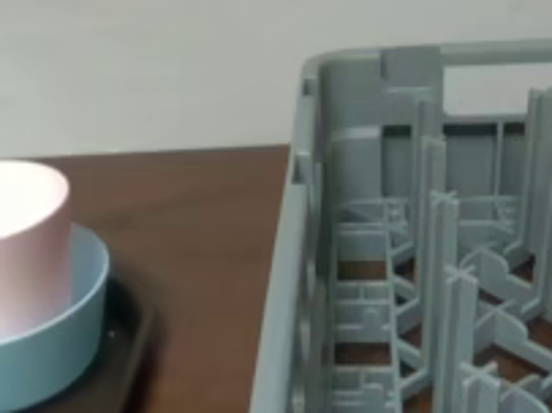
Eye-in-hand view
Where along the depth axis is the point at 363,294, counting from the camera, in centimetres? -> 41.8 centimetres
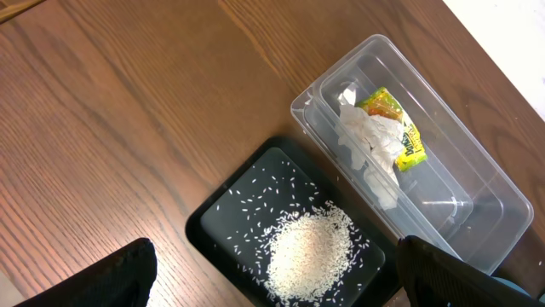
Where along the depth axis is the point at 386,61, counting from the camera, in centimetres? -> 37.9 centimetres
